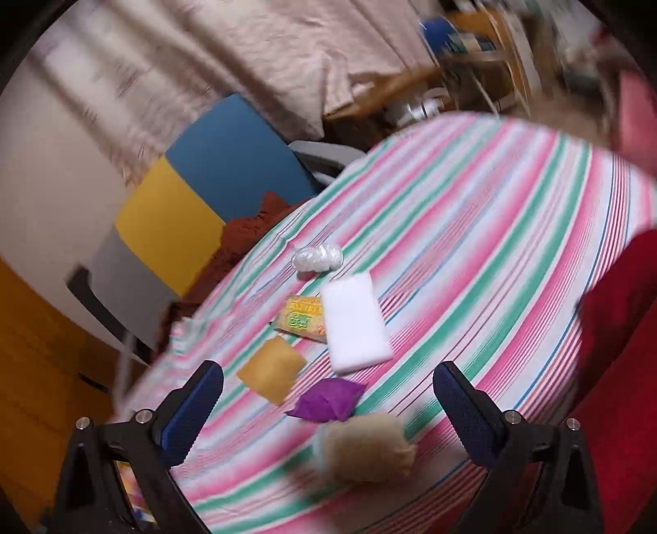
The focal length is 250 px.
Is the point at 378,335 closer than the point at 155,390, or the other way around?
the point at 378,335

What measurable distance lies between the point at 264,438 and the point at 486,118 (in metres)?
0.637

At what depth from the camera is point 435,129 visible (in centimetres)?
40.2

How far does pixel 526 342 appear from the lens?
0.155 m

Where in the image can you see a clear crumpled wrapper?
(316, 258)

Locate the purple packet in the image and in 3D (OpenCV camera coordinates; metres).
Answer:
(329, 399), at (0.001, 0.091, 0.191)

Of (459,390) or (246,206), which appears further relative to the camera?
(246,206)

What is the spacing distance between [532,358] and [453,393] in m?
0.124

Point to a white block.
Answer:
(355,325)

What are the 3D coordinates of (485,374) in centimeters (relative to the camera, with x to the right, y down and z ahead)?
(12.6, 6.9, 16.4)

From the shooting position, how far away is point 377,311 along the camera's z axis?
237mm

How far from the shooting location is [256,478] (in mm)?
214

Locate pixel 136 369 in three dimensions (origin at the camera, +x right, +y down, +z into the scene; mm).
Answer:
(-1300, 557, 1290)

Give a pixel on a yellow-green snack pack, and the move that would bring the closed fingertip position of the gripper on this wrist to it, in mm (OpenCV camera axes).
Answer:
(302,318), offset (-30, 0, 160)

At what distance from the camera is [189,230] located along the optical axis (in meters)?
0.864

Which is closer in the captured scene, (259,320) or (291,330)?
(291,330)

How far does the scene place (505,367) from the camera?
15.6 centimetres

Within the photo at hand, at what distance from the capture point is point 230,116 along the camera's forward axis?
0.753 m

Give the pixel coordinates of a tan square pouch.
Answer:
(271, 370)

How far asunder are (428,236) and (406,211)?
62 millimetres

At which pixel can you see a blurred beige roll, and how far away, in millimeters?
[364,448], 147 millimeters

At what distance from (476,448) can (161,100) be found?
4.298 feet

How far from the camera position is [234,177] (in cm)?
83.7
